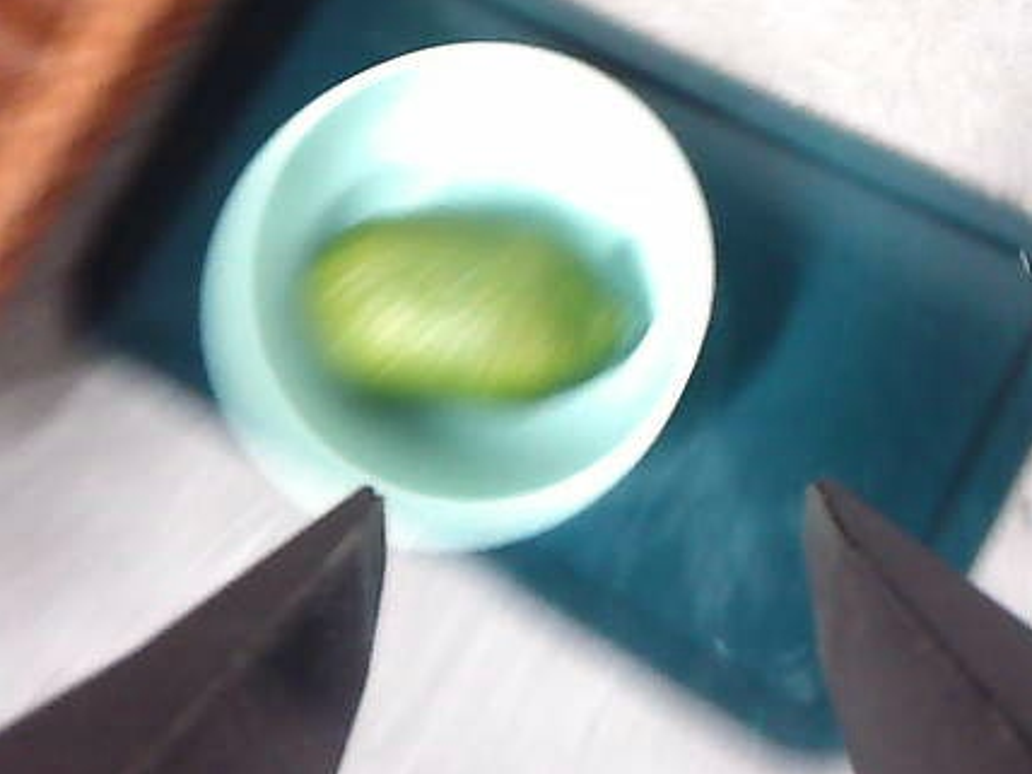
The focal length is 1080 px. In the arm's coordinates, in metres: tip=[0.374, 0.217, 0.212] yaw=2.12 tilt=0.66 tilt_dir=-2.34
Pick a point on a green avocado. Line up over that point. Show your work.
Green avocado: pixel (473, 309)
Going straight down, the gripper lands at: (714, 543)
Gap right in the image: about -0.053 m
Gap up in the image: about 0.053 m
Image right, in the arm's axes = (cos(yaw), sin(yaw)) = (cos(2.12), sin(2.12)) = (-0.522, 0.853)
Image up, in the arm's axes = (-sin(yaw), cos(yaw)) = (-0.853, -0.522)
Move = gap right * image right + gap up * image up = -0.053 * (-0.522, 0.853) + 0.053 * (-0.853, -0.522) = (-0.018, -0.073) m
Goal = tip + move = (0.374, 0.217) + (-0.018, -0.073) = (0.356, 0.144) m
Distance to move = sqrt((-0.018)^2 + (-0.073)^2) = 0.075 m
Lined up already (within 0.02 m)? 0.075 >= 0.02, so no
